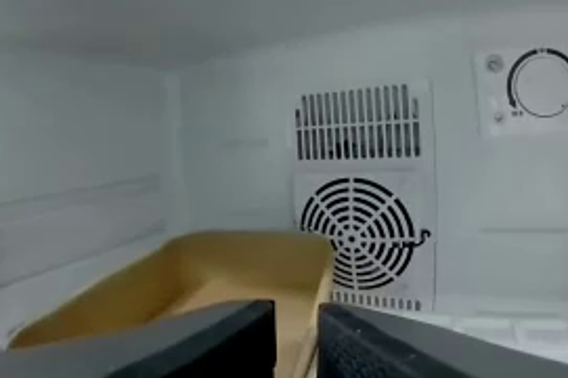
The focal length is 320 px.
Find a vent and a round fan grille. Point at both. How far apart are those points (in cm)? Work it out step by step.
Vent: at (351, 124), depth ≈ 21.5 cm
Round fan grille: at (365, 221), depth ≈ 21.7 cm
Offset across the image ≈ 6.8 cm
Depth offset = 21.7 − 21.5 = 0.2 cm
Total distance = √(offset across the image² + depth offset²) = √(6.8² + 0.2²) = 6.8 cm
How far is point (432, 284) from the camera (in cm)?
20.0
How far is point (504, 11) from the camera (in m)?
0.15
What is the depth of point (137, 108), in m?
0.26
